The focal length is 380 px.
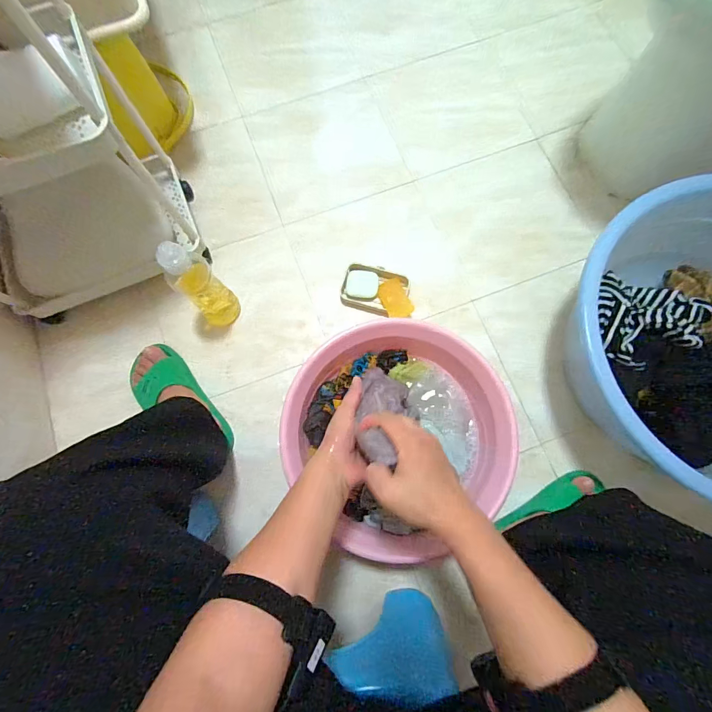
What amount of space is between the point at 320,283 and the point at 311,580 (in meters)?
0.558

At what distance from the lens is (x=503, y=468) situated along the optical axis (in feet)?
1.908

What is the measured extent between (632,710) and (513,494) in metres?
0.436

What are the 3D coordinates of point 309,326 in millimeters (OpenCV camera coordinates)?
(-92, -58, 762)

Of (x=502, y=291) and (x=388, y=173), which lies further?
(x=388, y=173)

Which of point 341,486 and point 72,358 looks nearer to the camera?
point 341,486

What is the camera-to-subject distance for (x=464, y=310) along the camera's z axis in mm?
765

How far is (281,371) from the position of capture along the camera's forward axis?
744mm

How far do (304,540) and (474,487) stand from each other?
0.342 meters

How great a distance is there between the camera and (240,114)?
874mm

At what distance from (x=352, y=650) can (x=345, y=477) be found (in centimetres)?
28.6

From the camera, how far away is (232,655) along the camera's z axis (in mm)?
288

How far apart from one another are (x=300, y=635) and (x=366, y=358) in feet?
1.391

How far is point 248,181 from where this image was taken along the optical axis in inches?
33.05

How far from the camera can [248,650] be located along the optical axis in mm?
295

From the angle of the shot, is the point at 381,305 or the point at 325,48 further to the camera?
the point at 325,48

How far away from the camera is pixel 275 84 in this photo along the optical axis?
2.977ft

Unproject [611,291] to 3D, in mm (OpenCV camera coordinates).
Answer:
(399, -101, 600)

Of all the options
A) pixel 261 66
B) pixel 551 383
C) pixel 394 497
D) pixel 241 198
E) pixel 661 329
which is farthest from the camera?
pixel 261 66

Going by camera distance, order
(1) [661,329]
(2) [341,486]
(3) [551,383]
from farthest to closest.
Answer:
(3) [551,383] > (1) [661,329] > (2) [341,486]

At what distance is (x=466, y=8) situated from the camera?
0.931 metres

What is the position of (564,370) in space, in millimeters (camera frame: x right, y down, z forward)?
(387, 27, 714)

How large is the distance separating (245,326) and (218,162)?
387 mm
